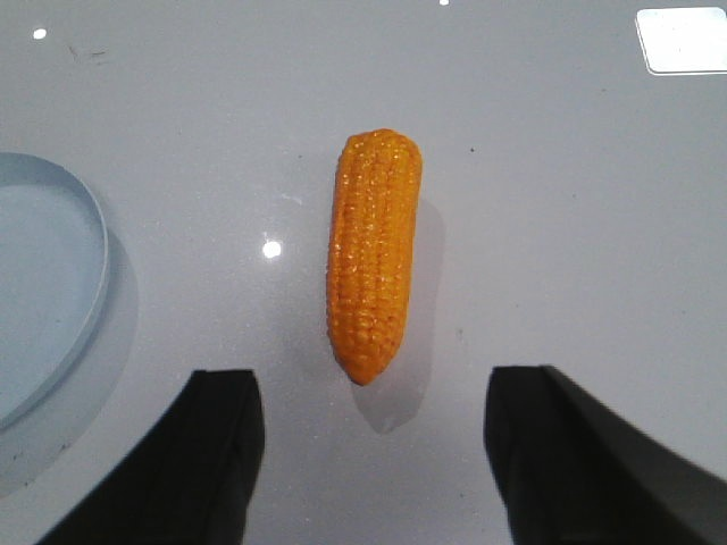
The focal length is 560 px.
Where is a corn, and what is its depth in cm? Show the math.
Location: (379, 164)
Opposite edges: (357, 383), (383, 128)
Size in the image = sqrt((383 - 357)**2 + (383 - 128)**2) = 256 px
Actual size ~ 13.4 cm
Depth = focal length * actual size / size in the image = 560 * 13.4 / 256 = 29.3 cm
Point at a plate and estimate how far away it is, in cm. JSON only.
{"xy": [53, 239], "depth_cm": 33.1}
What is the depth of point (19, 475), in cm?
26.7
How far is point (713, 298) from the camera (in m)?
0.284
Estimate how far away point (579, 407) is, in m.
0.091
